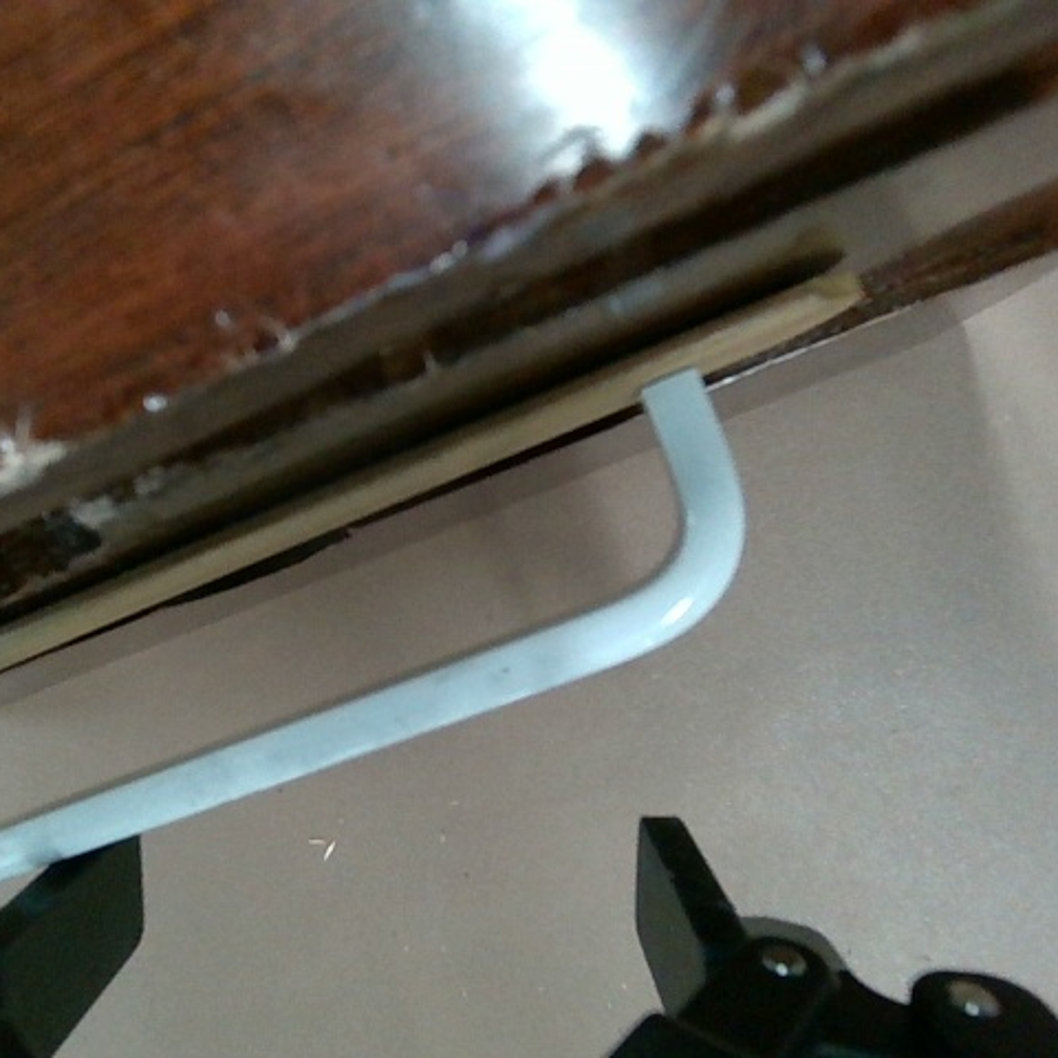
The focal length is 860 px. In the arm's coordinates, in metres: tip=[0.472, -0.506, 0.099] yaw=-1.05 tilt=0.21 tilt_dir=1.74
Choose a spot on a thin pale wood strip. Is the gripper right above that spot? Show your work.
Thin pale wood strip: pixel (389, 474)
Where the gripper would land: (476, 727)
Gap right in the image ≈ 0.017 m (measured parallel to the ground, though from here the point appears left of the landing spot)
Gap up in the image ≈ 0.071 m
Image right, in the arm's axes = (cos(yaw), sin(yaw)) = (cos(-1.05), sin(-1.05)) = (0.498, -0.867)
Image up, in the arm's axes = (-sin(yaw), cos(yaw)) = (0.867, 0.498)
Move = gap right * image right + gap up * image up = 0.017 * (0.498, -0.867) + 0.071 * (0.867, 0.498) = (0.070, 0.021) m
Target = tip + move = (0.472, -0.506) + (0.070, 0.021) = (0.542, -0.485) m
Length of the move = sqrt(0.070^2 + 0.021^2) = 0.073 m
Lined up (within 0.02 m)? 0.073 >= 0.02, so no
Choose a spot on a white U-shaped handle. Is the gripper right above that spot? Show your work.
White U-shaped handle: pixel (389, 719)
Where the gripper would land: (476, 727)
Gap right in the image ≈ 0.014 m (measured parallel to the ground, though from here the point appears left of the landing spot)
Gap up in the image ≈ 0.038 m
Image right, in the arm's axes = (cos(yaw), sin(yaw)) = (cos(-1.05), sin(-1.05)) = (0.498, -0.867)
Image up, in the arm's axes = (-sin(yaw), cos(yaw)) = (0.867, 0.498)
Move = gap right * image right + gap up * image up = 0.014 * (0.498, -0.867) + 0.038 * (0.867, 0.498) = (0.040, 0.007) m
Target = tip + move = (0.472, -0.506) + (0.040, 0.007) = (0.512, -0.499) m
Length of the move = sqrt(0.040^2 + 0.007^2) = 0.041 m
Lined up (within 0.02 m)? 0.041 >= 0.02, so no
